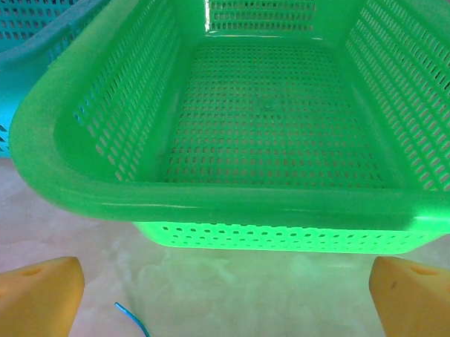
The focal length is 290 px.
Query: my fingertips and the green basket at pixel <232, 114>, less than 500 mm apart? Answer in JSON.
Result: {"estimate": true}
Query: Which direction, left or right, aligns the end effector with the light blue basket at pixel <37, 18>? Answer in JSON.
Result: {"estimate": "left"}
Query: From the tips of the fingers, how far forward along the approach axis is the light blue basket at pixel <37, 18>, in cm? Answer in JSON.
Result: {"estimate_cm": 33.0}
